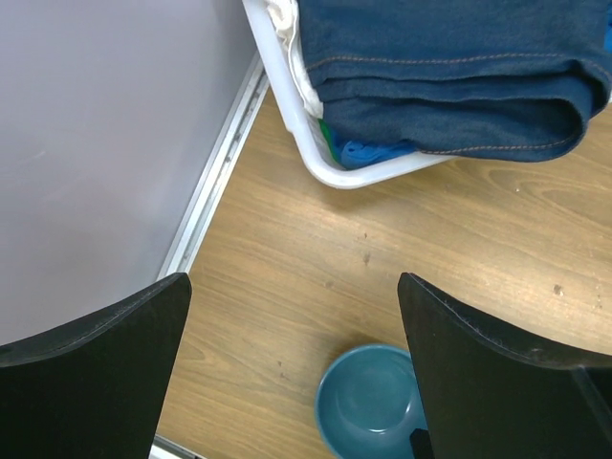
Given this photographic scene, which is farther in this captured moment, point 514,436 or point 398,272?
point 398,272

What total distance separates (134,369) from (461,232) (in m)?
0.354

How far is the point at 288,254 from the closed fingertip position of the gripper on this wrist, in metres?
0.252

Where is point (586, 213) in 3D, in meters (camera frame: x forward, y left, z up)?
(0.378, -0.284, 0.021)

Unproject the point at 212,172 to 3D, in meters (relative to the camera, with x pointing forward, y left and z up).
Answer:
(0.428, 0.109, 0.070)

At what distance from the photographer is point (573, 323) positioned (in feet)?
1.215

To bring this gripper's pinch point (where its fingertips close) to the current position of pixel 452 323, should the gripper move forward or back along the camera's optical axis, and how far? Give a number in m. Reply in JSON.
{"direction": "back", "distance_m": 0.054}

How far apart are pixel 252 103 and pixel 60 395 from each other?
15.81 inches

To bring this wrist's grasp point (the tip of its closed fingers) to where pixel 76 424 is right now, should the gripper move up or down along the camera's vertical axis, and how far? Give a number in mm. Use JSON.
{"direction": "down", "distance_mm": 21}

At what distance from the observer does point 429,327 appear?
11.4 cm

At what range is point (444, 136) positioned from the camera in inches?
10.58

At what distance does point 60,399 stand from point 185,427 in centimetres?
37.7

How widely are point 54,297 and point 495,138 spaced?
358 millimetres

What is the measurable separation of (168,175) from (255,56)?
7.16 inches

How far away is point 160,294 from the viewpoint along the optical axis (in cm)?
12.1

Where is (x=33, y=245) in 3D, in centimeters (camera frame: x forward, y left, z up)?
(25.3, 18.8, -0.8)

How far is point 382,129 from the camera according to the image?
28.3 cm

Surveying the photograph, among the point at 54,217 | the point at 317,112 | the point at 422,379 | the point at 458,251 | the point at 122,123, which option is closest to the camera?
the point at 422,379

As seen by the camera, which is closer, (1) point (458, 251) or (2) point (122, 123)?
(2) point (122, 123)

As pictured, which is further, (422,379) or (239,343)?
(239,343)

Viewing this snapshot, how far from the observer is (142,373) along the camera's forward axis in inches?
4.26

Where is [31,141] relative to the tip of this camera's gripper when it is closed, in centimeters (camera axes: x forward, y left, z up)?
(7.0, 15.8, 7.4)

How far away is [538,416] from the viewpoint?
0.061m

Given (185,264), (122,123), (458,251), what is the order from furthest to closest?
(185,264), (458,251), (122,123)

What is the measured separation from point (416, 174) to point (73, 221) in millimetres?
318

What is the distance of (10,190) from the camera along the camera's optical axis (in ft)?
0.723

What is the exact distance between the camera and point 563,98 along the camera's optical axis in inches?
9.25
